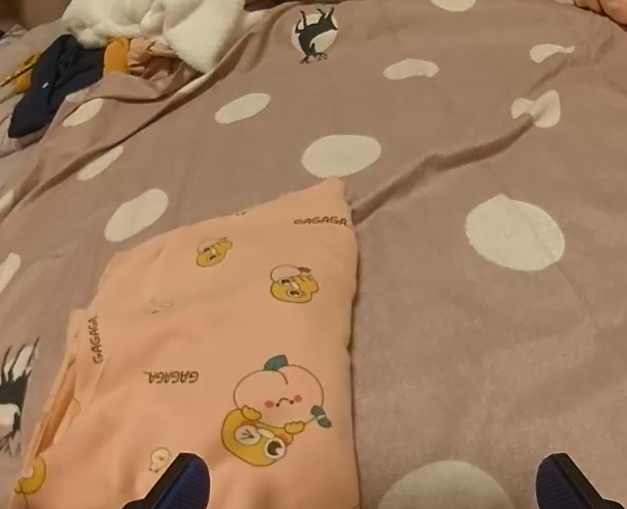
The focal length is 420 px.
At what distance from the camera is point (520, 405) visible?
161 mm

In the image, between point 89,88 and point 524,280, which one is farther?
point 89,88

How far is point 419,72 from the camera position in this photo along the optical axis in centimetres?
42.3

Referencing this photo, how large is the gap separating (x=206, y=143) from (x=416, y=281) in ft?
0.914

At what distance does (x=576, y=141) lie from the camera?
29.2 centimetres

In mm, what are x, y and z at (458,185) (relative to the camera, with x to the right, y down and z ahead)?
(98, -51, 276)

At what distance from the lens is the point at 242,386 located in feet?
0.534

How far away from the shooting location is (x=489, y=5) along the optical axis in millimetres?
457

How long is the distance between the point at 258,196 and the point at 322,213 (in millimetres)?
89

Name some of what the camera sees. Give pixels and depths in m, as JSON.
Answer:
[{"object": "peach garment", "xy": [215, 364], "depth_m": 0.173}]

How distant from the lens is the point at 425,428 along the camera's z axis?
0.539 ft

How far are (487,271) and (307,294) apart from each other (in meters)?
0.104

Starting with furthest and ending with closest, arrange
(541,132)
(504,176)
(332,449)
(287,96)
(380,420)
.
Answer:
(287,96) > (541,132) > (504,176) > (380,420) > (332,449)

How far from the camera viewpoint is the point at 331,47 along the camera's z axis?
1.652 ft

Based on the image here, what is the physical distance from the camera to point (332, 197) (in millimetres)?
250

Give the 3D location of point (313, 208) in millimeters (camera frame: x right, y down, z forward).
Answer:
(0, -27, 246)

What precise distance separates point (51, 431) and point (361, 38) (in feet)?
1.721

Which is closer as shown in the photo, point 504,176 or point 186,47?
point 504,176
